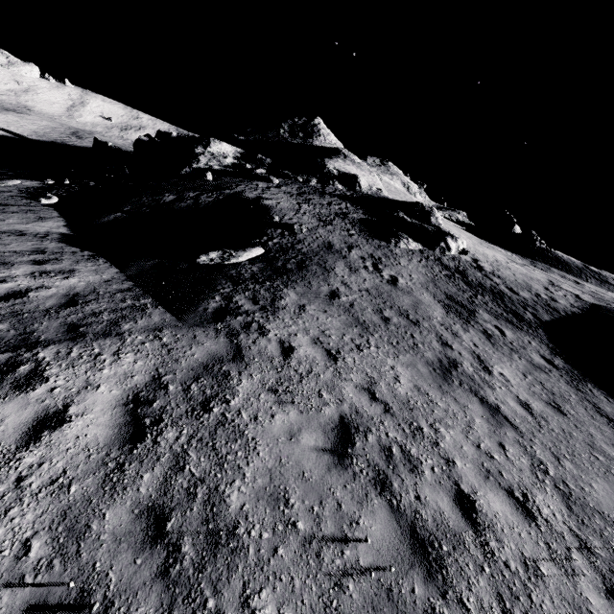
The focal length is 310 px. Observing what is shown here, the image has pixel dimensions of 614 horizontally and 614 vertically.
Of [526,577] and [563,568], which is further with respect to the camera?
[563,568]

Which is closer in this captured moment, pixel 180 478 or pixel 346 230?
pixel 180 478

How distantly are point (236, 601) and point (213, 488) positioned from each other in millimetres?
1134

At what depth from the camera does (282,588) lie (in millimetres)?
3092

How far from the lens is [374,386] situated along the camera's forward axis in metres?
6.50

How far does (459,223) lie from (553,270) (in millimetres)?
17929

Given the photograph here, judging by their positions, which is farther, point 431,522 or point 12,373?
point 12,373

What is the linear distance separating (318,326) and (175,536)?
221 inches

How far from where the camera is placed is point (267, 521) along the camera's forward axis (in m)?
3.60

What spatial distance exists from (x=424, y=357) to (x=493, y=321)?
591 centimetres

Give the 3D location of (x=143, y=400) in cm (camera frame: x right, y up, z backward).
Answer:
(-251, -144, -471)

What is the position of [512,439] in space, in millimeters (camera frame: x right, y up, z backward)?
(4095, -2644, -6109)

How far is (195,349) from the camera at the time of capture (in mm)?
6012

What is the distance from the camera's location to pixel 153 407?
4645 millimetres

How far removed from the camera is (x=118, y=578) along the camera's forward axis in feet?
9.50

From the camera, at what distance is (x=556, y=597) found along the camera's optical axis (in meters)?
3.69

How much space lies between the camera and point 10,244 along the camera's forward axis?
923 cm

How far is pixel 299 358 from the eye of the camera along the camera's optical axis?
21.9ft

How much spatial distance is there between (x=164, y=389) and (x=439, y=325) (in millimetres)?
8639

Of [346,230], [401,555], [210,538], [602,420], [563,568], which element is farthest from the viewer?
[346,230]

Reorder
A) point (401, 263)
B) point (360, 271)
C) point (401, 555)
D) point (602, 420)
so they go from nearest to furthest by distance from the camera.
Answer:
point (401, 555) → point (602, 420) → point (360, 271) → point (401, 263)

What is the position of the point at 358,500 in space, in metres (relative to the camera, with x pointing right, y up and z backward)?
(0.68, -2.57, -4.07)

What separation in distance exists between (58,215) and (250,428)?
603 inches
